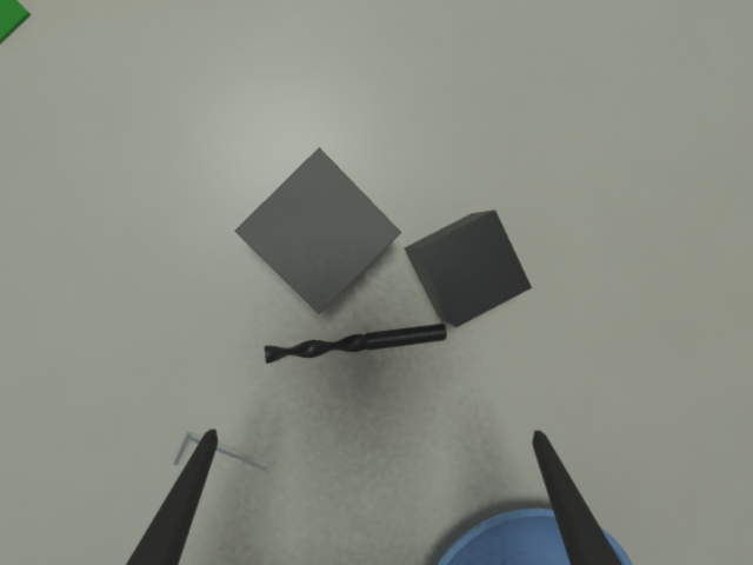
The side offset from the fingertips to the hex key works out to 0.069 m to the left.
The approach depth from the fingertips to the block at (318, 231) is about 0.081 m.
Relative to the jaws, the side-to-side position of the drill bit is 0.006 m to the left.
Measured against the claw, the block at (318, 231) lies left.
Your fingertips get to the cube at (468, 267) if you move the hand 0.037 m to the right, 0.004 m up and 0.088 m forward.
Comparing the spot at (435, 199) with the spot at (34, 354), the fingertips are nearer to the spot at (435, 199).
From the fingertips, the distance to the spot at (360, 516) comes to 0.136 m.
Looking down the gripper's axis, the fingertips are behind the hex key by 0.074 m.
